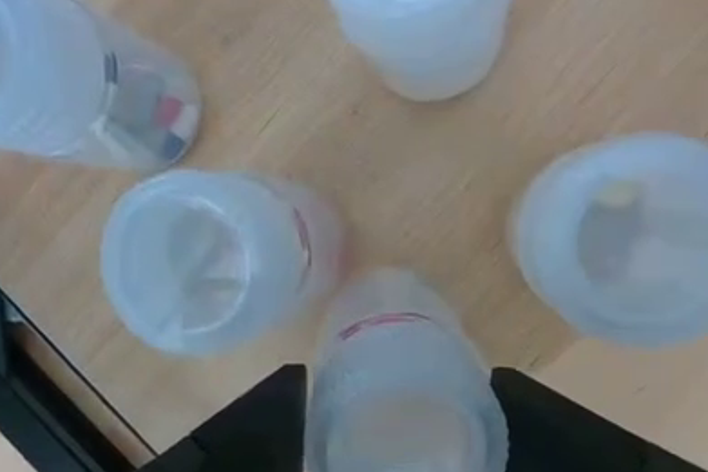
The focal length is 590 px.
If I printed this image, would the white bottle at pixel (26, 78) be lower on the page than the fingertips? No.
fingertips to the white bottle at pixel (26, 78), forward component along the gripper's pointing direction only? Projected onto the approach axis, the distance from the fingertips to the white bottle at pixel (26, 78) comes to 1.3 centimetres.
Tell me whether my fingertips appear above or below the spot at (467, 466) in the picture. The fingertips appear above the spot at (467, 466) in the picture.
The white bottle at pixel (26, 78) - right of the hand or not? no
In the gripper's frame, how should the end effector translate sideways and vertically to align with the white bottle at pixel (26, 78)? In the tool frame, pointing the fingers straight at the white bottle at pixel (26, 78) calls for a shift of 6.7 centimetres left and 5.6 centimetres up.
